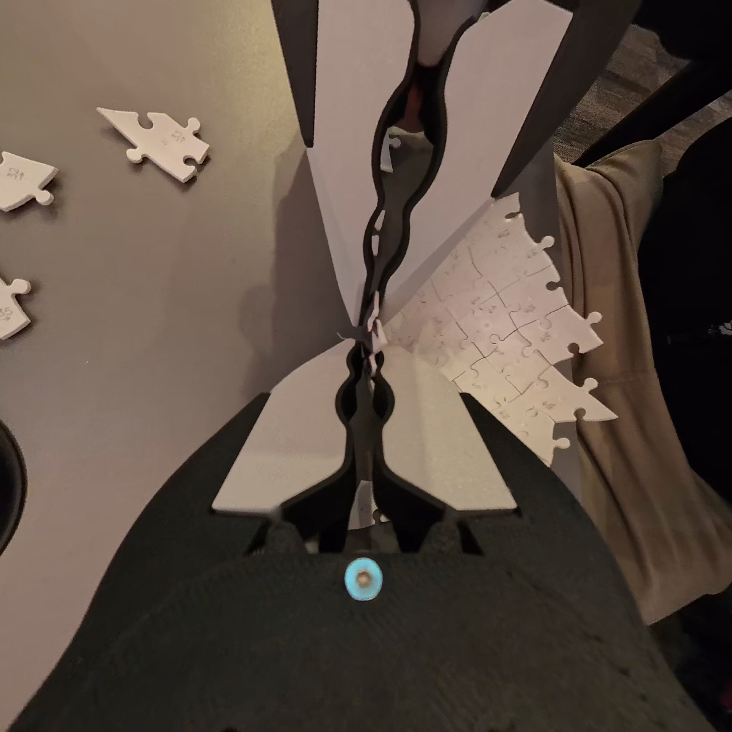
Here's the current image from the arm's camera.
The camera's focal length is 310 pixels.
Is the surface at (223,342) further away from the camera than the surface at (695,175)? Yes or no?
no

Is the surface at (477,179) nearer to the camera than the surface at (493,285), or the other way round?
surface at (477,179)

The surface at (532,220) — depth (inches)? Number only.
8.8

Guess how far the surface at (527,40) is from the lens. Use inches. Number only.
3.0

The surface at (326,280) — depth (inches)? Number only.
6.6

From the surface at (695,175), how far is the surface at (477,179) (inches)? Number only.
12.5

